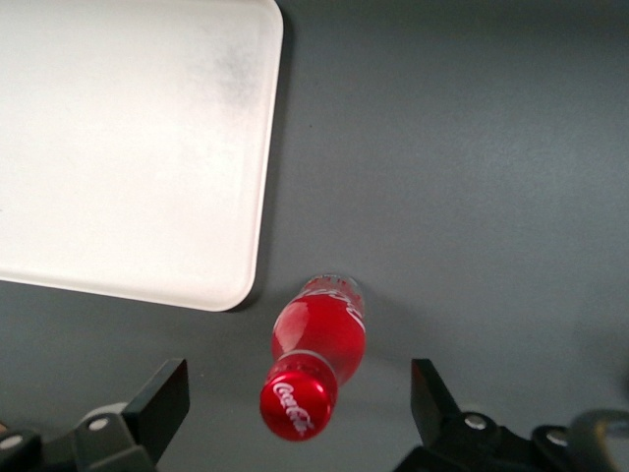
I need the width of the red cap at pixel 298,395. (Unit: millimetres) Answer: 26
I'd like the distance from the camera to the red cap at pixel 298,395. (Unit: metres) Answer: 0.137
